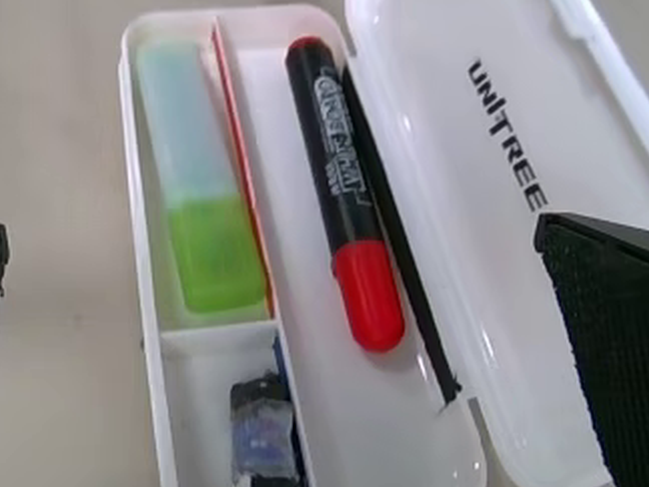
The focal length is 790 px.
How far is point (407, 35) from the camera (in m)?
0.291
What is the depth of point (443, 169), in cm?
26.6
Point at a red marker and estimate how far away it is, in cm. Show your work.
Location: (359, 251)
Edges: (318, 200), (369, 188)
Size in pixels = √((369 − 318)² + (200 − 188)²) = 52 px
Actual size ≈ 1.8 cm
Distance from the camera = focal length × actual size ÷ size in pixels = 790 × 1.8 ÷ 52 = 27.3 cm
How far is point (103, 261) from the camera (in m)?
0.267
